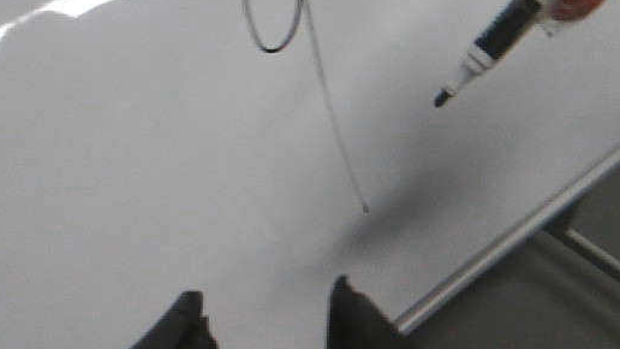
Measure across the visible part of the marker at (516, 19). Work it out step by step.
Real size ≈ 1.3 cm
Edges: (505, 8), (527, 30)
Size in pixels = √((527 − 505)² + (30 − 8)²) = 31 px
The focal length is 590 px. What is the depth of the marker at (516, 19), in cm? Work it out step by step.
Depth = focal length × real size ÷ size in pixels = 590 × 1.3 ÷ 31 = 24.7 cm
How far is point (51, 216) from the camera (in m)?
0.330
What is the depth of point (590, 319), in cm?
115.1
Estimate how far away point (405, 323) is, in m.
0.457
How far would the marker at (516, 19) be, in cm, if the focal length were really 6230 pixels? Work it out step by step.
Depth = focal length × real size ÷ size in pixels = 6230 × 1.3 ÷ 31 = 261.3 cm
